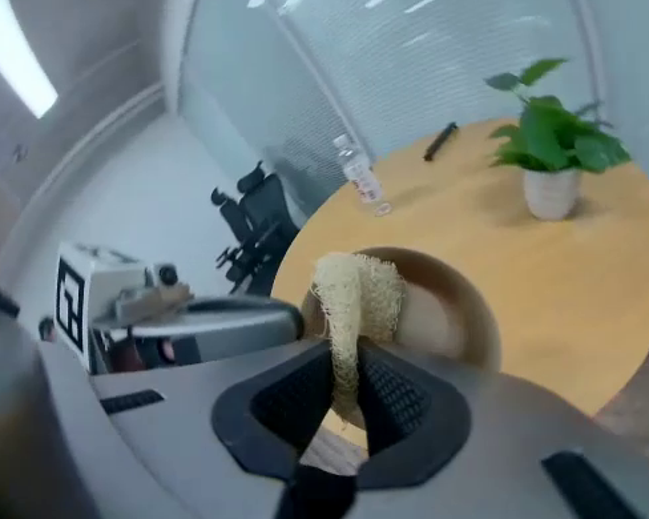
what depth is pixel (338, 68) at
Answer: From where the picture was taken, pixel (338, 68) is about 742 mm away.
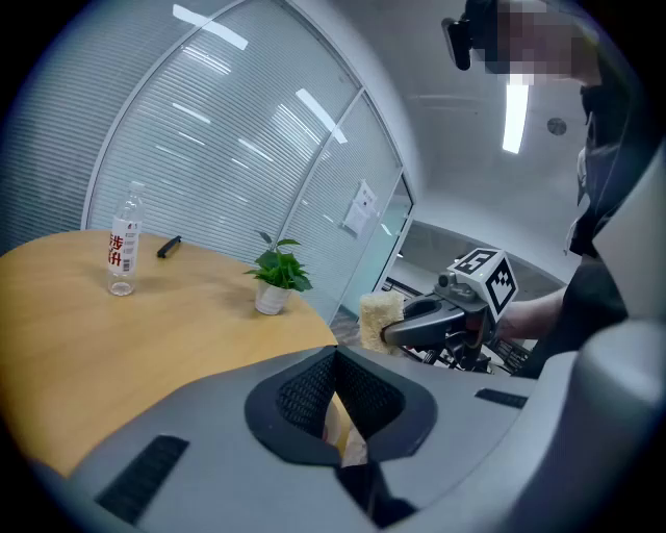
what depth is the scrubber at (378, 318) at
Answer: From where the picture was taken, the scrubber at (378, 318) is about 184 mm away.
